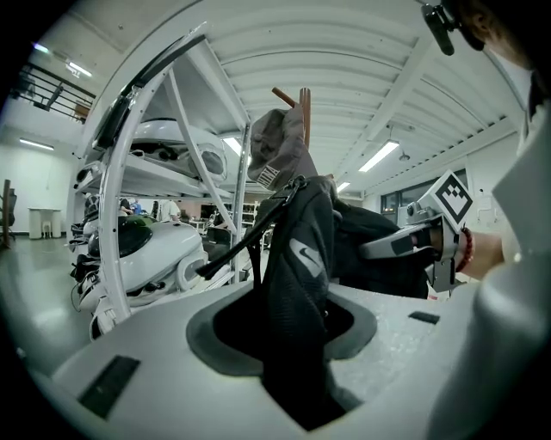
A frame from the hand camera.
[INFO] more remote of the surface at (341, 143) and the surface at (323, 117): The surface at (341, 143)
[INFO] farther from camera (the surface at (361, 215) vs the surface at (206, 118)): The surface at (206, 118)
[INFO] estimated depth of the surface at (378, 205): 13 feet
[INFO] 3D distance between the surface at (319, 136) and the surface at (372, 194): 11 feet
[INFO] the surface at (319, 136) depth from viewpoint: 7 feet
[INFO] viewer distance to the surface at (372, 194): 13 feet
